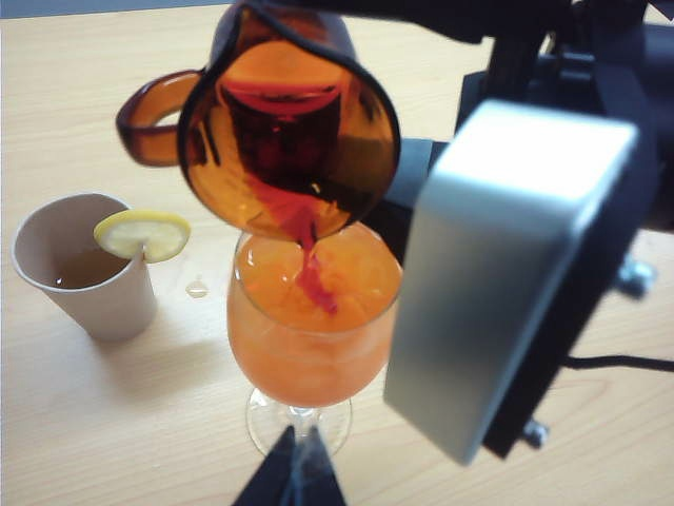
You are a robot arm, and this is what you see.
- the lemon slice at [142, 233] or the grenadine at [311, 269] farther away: The lemon slice
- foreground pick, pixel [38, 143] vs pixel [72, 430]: Pixel [72, 430]
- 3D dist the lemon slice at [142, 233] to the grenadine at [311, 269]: 151 mm
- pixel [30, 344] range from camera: 348 mm
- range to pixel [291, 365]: 180 mm
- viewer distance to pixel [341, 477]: 322 mm
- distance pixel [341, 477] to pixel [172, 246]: 189 mm
